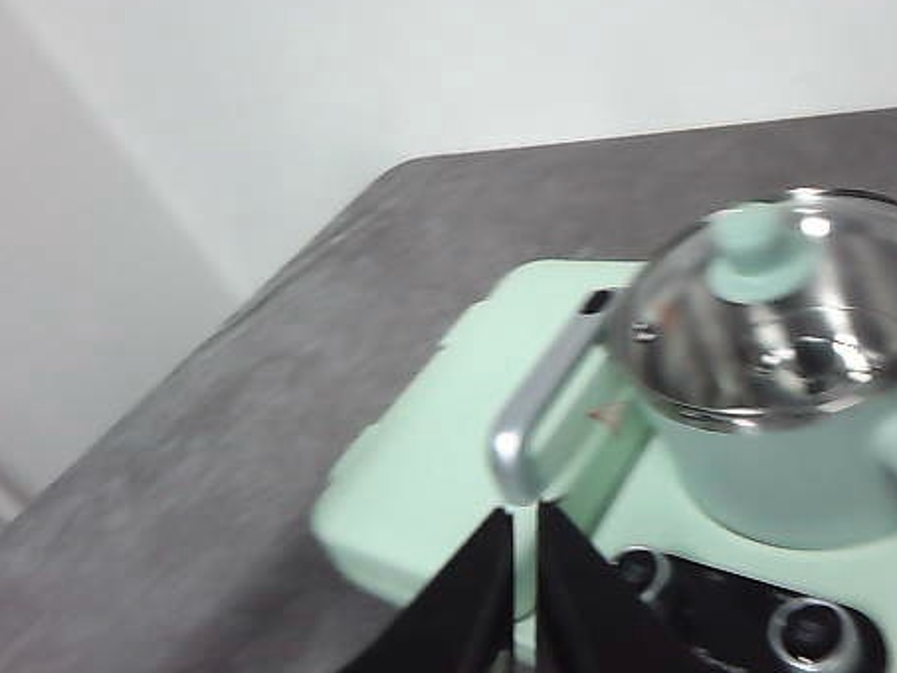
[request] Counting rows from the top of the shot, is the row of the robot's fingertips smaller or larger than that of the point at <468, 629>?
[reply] smaller
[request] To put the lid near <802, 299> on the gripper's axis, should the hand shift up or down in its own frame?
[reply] down
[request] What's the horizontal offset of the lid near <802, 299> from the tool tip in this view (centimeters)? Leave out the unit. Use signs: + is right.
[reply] +12.5
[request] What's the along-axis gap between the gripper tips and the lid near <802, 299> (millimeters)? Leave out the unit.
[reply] 270
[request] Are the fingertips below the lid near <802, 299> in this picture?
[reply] yes
